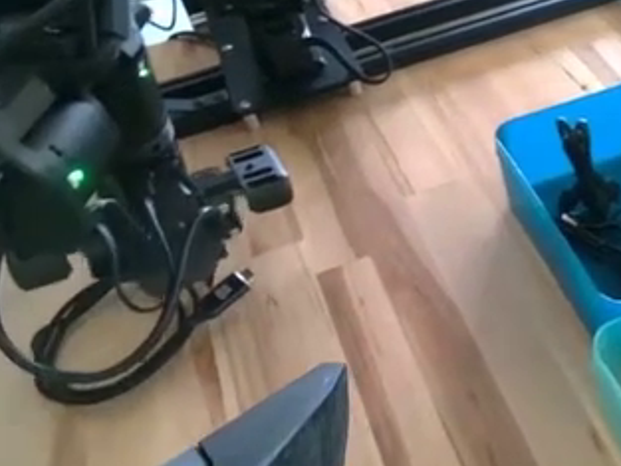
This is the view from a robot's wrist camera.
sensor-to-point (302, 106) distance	66.8 cm
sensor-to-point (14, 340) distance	54.9 cm
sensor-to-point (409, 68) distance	66.9 cm
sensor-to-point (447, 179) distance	55.2 cm
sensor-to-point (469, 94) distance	62.1 cm
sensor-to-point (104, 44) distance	36.0 cm
